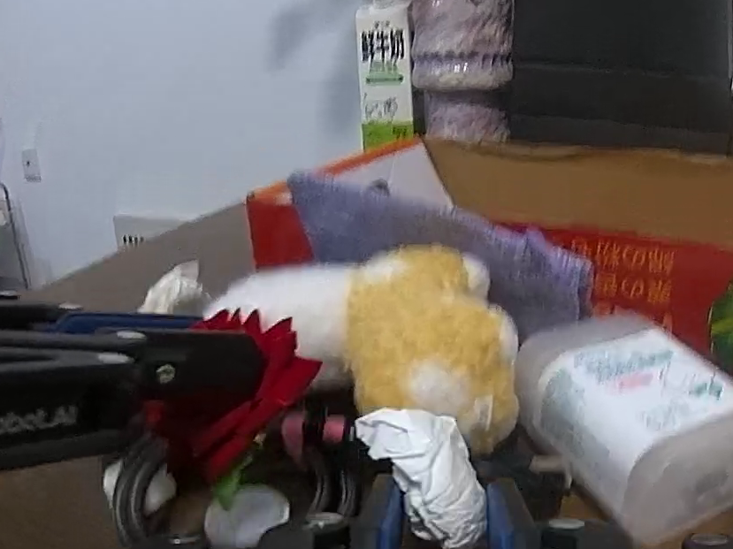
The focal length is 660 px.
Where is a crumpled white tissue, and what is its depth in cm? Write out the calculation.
Position in the image: (435, 468)
Edges: (392, 410), (476, 545)
Size in pixels = sqrt((476 - 392)^2 + (545 - 410)^2) = 159 px
Real size: about 3.5 cm
Depth = focal length * real size / size in pixels = 660 * 3.5 / 159 = 14.5 cm
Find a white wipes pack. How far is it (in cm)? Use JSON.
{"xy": [628, 415], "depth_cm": 20.7}
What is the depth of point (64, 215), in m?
1.456
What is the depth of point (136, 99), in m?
1.184
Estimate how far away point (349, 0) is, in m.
0.901
